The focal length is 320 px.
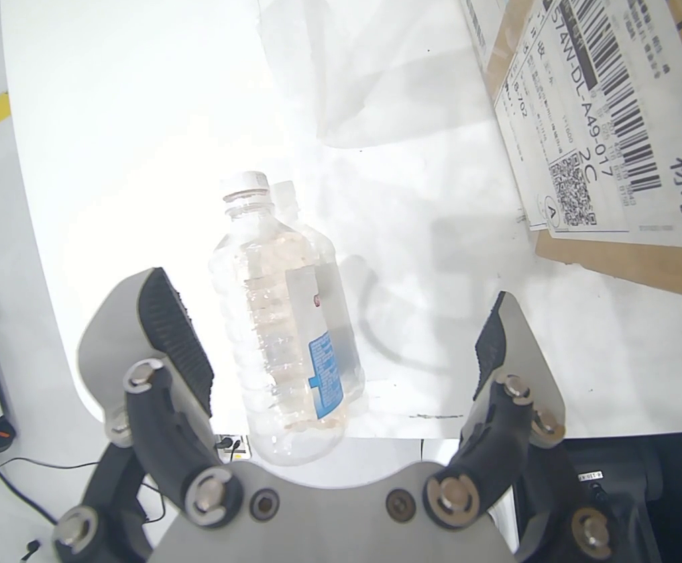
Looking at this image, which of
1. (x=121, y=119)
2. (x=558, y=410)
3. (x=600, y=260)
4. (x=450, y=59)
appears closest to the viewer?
(x=558, y=410)

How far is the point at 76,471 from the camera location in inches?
49.84

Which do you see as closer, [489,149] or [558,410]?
[558,410]

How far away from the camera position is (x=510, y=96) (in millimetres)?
152

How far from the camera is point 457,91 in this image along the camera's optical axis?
191mm

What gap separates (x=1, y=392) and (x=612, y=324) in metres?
2.10

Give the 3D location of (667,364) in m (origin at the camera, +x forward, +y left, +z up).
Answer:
(0.184, -0.198, -0.051)

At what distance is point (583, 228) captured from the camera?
12.1 centimetres

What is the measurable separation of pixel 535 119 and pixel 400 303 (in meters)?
0.13

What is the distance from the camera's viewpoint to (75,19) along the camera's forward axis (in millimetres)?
248

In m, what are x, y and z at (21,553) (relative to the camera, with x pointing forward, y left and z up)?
(1.434, 1.651, -1.404)

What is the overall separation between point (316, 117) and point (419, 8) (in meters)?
0.09

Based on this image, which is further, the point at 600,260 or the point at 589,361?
the point at 589,361

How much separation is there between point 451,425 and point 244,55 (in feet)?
0.98

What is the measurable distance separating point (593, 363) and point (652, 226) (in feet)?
0.49

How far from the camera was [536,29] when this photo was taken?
10.5 centimetres

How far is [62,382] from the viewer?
1.21m

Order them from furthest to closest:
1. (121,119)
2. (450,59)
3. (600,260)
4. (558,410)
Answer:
1. (121,119)
2. (450,59)
3. (600,260)
4. (558,410)

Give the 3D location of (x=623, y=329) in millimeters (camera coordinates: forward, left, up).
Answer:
(188, -171, -29)

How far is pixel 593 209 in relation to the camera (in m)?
0.11

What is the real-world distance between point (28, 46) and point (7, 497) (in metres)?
2.22

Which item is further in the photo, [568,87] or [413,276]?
[413,276]

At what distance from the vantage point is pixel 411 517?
0.06 metres
